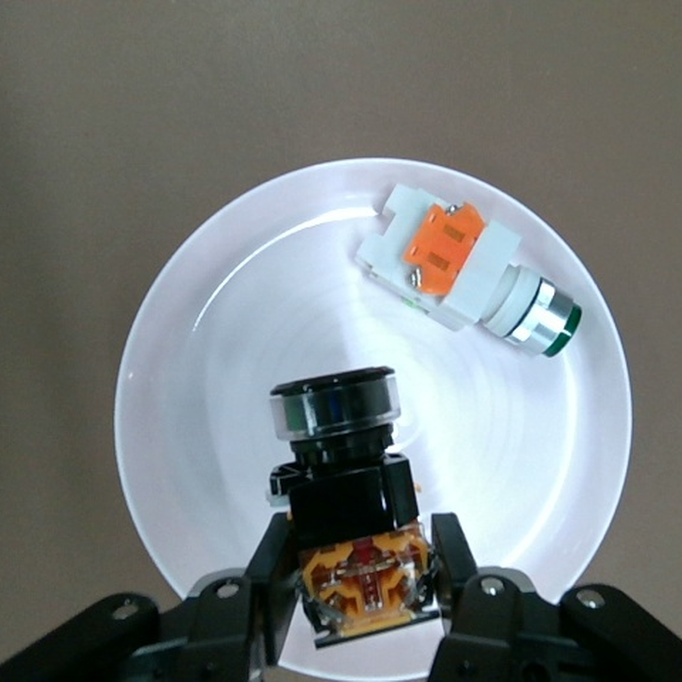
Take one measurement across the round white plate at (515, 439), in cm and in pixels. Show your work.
Physical size ~ 18.2 cm
Edges: (120, 375), (627, 381)
Apparent size = sqrt((627 - 120)**2 + (381 - 375)**2) = 507 px
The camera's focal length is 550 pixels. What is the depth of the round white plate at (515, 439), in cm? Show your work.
Depth = focal length * physical size / apparent size = 550 * 18.2 / 507 = 19.7 cm
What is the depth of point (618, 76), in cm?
24.2
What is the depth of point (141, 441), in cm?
18.6
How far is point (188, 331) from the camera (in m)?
0.197
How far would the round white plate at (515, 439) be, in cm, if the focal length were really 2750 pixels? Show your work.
Depth = focal length * physical size / apparent size = 2750 * 18.2 / 507 = 98.7 cm
